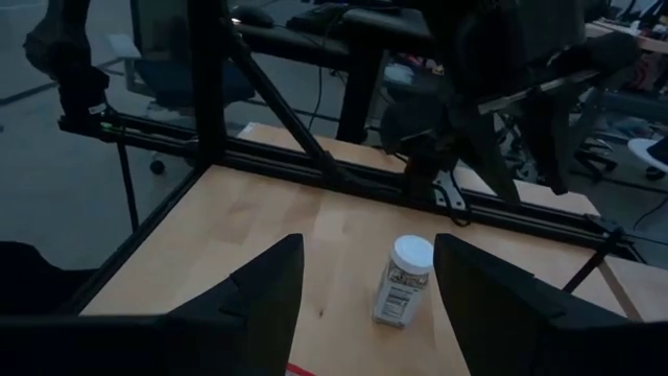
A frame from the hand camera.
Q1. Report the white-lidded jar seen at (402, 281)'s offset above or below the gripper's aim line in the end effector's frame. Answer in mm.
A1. 154 millimetres down

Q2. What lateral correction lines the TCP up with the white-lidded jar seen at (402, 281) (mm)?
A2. 56 millimetres right

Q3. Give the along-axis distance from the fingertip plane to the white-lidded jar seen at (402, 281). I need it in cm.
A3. 19.6 centimetres

